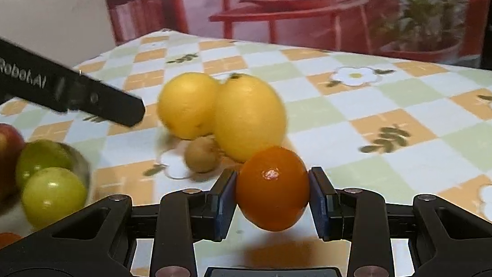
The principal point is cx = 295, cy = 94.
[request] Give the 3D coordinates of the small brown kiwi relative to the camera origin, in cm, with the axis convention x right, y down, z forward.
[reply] [-5.0, 4.1, 23.0]
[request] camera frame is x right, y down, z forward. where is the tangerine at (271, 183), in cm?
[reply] [-0.1, 3.3, 12.9]
